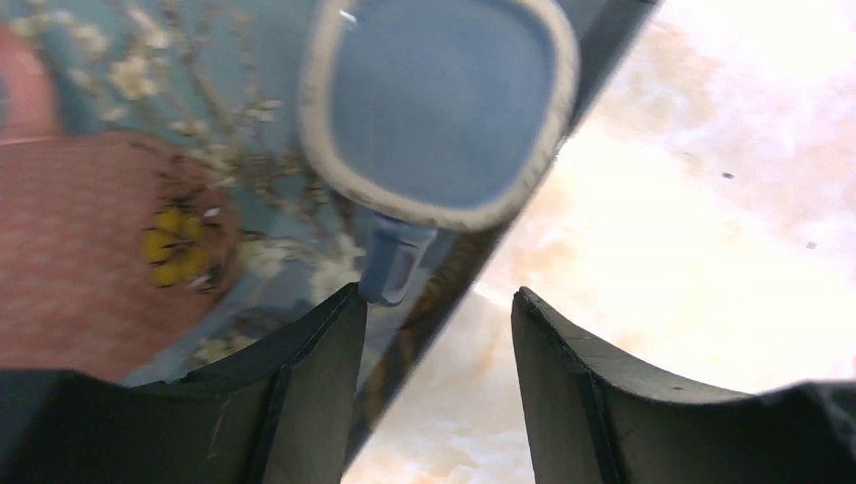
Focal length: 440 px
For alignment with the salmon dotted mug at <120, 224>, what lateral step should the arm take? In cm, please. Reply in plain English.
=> From here, 8.7 cm left.
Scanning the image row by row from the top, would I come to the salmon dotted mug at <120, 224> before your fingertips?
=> Yes.
